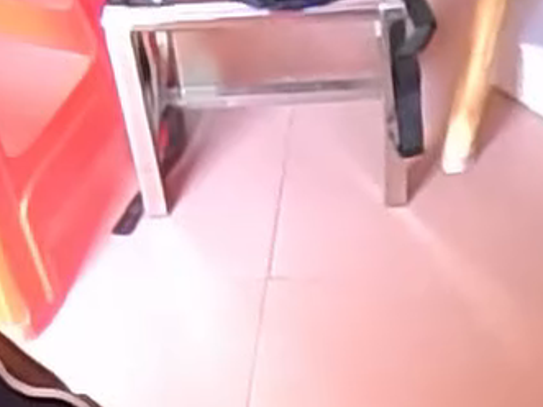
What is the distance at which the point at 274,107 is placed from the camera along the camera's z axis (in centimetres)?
148.6

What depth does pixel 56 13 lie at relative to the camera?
4.705 ft

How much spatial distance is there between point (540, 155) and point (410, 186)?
16.7cm

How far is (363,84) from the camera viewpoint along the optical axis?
1459 mm

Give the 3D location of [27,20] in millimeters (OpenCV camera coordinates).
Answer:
(-297, -222, 1464)

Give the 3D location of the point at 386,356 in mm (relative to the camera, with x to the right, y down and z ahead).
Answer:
(130, 172, 1401)

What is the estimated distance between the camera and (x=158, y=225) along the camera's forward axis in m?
1.48

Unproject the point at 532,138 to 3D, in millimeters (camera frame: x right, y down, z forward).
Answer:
(325, -81, 1521)

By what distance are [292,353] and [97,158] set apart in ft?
1.04

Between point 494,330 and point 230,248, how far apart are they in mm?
331

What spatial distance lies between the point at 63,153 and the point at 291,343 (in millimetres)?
341

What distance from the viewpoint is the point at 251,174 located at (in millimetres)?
1502

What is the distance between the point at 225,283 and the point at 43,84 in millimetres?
360

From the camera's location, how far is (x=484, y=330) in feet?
4.50

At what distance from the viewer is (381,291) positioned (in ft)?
4.61

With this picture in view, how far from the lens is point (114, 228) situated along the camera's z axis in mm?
1459

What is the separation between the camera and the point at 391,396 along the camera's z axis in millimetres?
1410

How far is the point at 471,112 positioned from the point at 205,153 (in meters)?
0.33
